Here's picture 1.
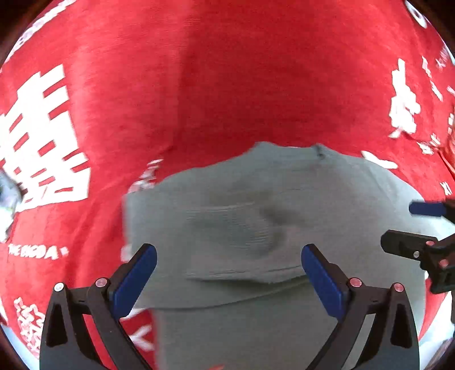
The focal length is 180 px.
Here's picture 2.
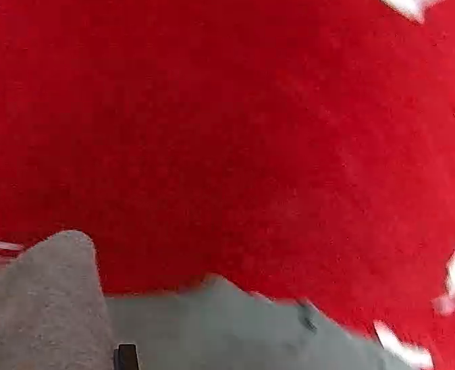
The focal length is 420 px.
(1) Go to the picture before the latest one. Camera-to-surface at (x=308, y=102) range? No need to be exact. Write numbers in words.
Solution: Twenty-one centimetres.
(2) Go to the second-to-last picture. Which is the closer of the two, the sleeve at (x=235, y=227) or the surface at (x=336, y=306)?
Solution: The surface at (x=336, y=306).
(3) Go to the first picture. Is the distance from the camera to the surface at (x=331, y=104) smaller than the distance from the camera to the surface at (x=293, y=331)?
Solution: No.
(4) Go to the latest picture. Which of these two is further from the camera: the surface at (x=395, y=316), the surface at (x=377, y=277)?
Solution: The surface at (x=395, y=316).
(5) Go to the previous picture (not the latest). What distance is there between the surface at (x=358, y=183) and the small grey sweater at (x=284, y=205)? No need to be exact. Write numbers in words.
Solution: Fifteen centimetres.
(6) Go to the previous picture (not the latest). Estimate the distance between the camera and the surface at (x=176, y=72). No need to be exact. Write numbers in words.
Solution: Sixteen centimetres.
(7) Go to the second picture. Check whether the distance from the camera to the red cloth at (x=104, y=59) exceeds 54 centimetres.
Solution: No.
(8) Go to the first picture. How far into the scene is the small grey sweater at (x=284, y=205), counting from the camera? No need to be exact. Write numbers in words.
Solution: Twenty centimetres.
